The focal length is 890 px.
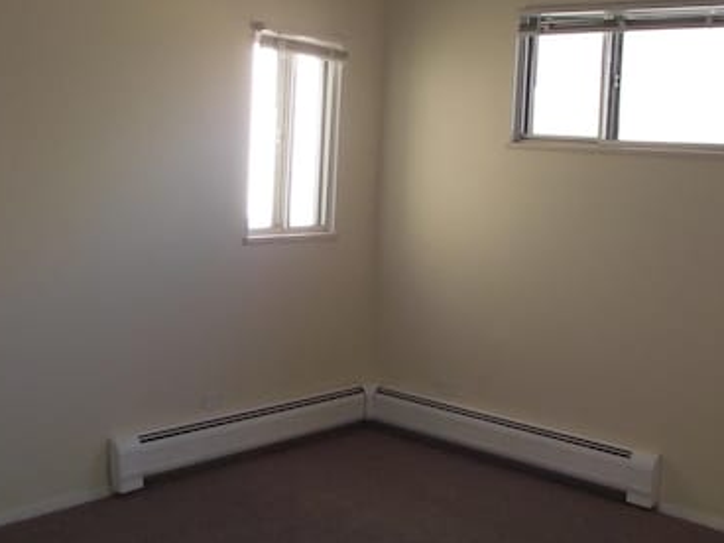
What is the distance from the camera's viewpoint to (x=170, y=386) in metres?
4.13

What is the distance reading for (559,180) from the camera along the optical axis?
14.2ft

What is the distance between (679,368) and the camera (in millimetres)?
4035

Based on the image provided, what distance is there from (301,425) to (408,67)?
79.9 inches

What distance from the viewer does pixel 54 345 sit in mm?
3665

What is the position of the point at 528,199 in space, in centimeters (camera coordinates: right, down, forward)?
(83, -36, 446)

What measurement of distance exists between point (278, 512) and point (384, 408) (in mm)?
1329

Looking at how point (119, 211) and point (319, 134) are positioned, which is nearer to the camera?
point (119, 211)

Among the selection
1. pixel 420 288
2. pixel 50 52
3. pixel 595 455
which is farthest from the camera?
pixel 420 288

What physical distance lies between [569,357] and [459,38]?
5.74ft

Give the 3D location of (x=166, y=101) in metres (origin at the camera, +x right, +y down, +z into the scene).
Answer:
(-0.87, -0.76, 3.94)

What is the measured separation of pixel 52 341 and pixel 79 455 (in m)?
0.52

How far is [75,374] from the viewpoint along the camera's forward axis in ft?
12.3

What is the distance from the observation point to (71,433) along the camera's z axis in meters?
3.76

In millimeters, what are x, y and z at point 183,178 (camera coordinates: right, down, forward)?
(-813, -427, 4054)

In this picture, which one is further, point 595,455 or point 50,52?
point 595,455

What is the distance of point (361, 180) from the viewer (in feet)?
16.4

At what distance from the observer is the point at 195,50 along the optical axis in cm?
402

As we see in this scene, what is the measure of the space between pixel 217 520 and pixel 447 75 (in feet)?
8.37

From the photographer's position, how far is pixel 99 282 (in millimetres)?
3792

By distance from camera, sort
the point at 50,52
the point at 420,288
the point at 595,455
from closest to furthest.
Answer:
the point at 50,52
the point at 595,455
the point at 420,288

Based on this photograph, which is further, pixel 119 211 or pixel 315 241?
pixel 315 241

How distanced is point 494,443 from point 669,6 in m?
2.25
